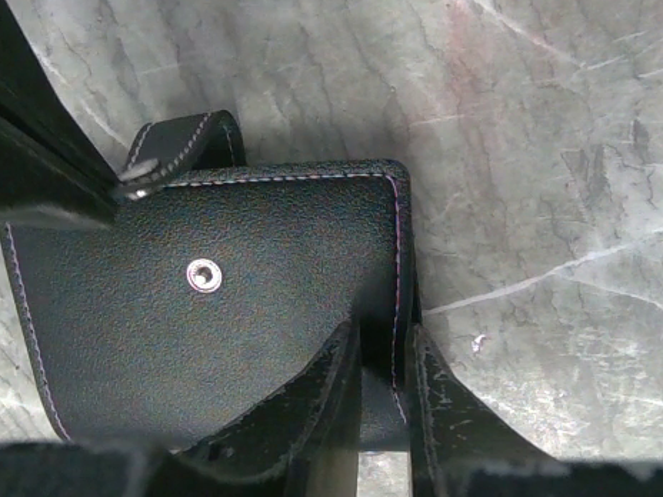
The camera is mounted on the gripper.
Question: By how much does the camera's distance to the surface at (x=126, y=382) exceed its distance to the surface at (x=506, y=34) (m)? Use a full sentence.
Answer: Measured from the camera, the surface at (x=126, y=382) sits behind the surface at (x=506, y=34) by 0.031 m.

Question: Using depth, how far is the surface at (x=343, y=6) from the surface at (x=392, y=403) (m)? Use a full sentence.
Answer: In the real scene, the surface at (x=343, y=6) and the surface at (x=392, y=403) are separated by 0.097 m, point to point.

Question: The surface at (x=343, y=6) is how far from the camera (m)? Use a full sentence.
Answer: Measured from the camera, the surface at (x=343, y=6) is 0.146 m away.

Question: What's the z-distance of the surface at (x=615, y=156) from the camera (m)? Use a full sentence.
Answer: By my estimate, the surface at (x=615, y=156) is 0.136 m from the camera.

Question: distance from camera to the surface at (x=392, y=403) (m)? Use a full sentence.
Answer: From the viewpoint of this photo, the surface at (x=392, y=403) is 0.153 m away.

